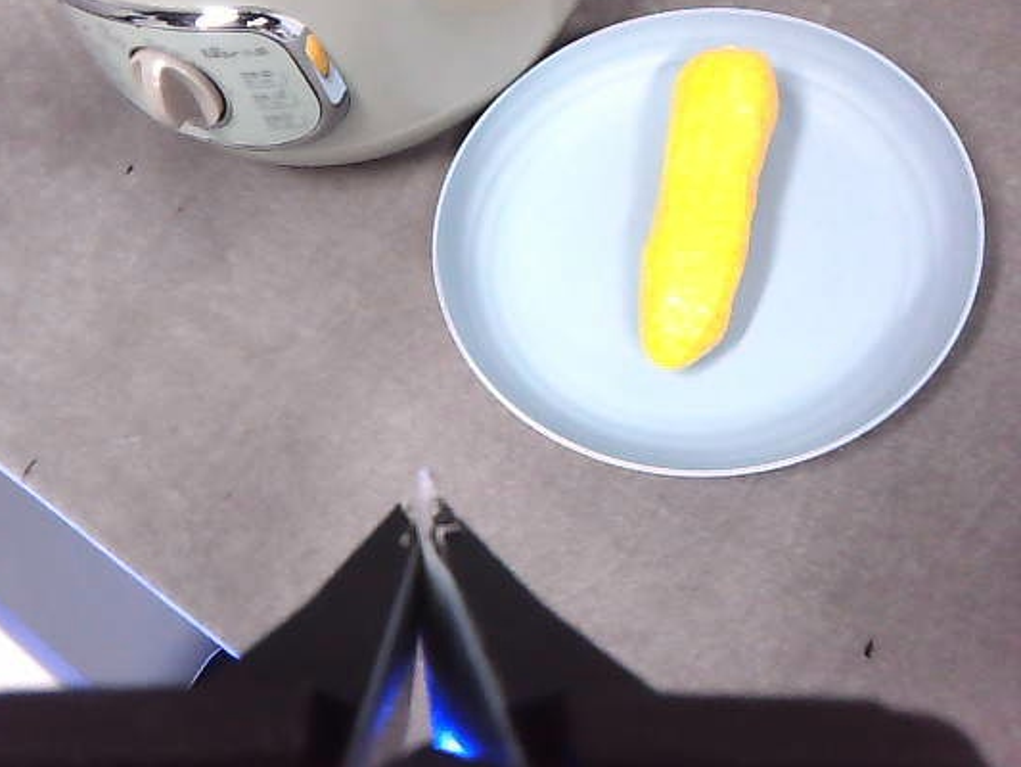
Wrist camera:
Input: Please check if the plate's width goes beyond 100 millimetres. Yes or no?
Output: Yes
